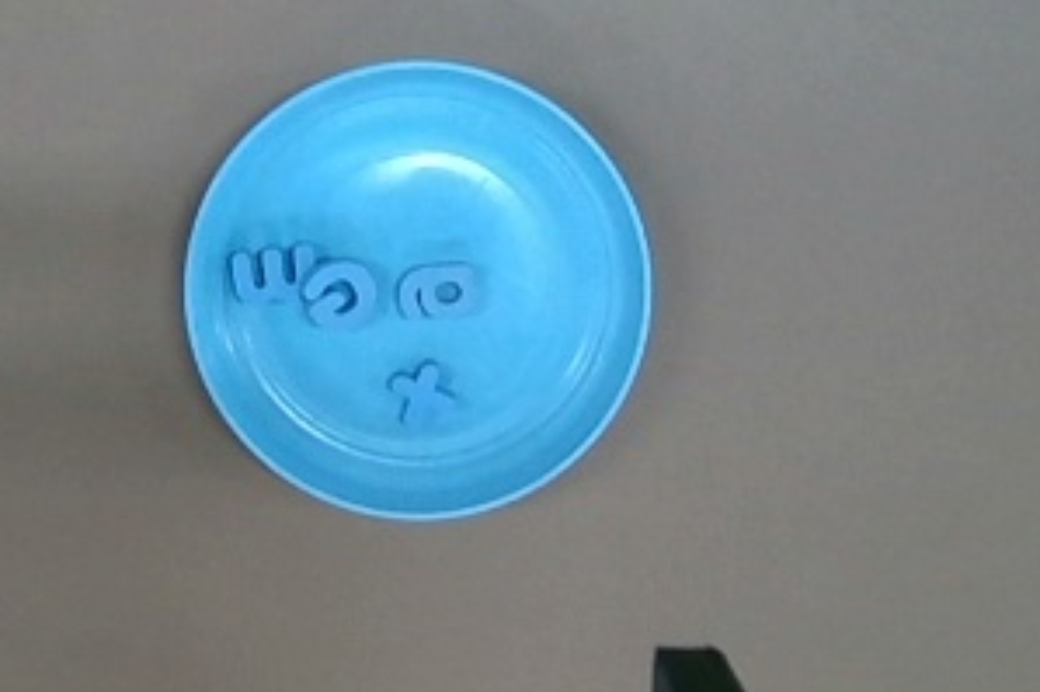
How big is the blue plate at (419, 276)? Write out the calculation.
Real span: about 19.7 cm
Edge pixels: (186, 290), (648, 290)
Apparent span = 648 - 186 = 462 px
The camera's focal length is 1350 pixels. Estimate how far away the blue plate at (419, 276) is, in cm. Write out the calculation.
Distance from the camera = focal length * real span / apparent span = 1350 * 19.7 / 462 = 57.6 cm
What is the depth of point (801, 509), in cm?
59.9
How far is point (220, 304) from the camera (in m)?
0.58
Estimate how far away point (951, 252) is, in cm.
58.4
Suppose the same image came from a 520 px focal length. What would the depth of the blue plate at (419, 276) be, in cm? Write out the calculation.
Distance from the camera = focal length * real span / apparent span = 520 * 19.7 / 462 = 22.2 cm
